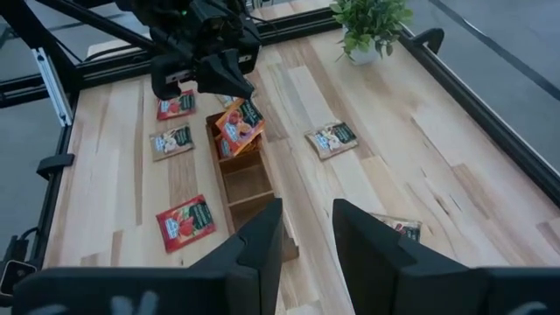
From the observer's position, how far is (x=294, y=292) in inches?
14.11

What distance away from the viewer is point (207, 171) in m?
0.477

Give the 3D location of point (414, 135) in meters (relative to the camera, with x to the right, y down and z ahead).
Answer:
(0.228, -0.042, 0.486)

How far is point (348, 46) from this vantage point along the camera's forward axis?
519 millimetres

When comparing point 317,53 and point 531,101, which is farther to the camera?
point 531,101

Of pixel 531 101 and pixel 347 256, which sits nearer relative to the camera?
pixel 347 256

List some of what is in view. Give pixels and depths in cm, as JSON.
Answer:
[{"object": "red sachet", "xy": [241, 125], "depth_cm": 43.0}]

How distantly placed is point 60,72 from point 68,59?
0.033 metres

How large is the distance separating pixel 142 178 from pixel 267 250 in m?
0.471

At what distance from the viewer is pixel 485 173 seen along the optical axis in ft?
1.418

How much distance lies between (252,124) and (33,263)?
369 mm

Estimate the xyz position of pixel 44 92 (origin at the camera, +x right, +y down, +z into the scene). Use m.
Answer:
(-0.514, -0.146, 0.612)

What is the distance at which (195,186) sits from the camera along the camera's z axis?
46.2 cm

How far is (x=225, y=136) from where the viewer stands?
0.434 metres

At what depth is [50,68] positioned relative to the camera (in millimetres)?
555

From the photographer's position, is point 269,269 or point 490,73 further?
point 490,73

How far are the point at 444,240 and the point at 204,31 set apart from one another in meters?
0.430

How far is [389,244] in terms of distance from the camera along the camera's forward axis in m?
0.069
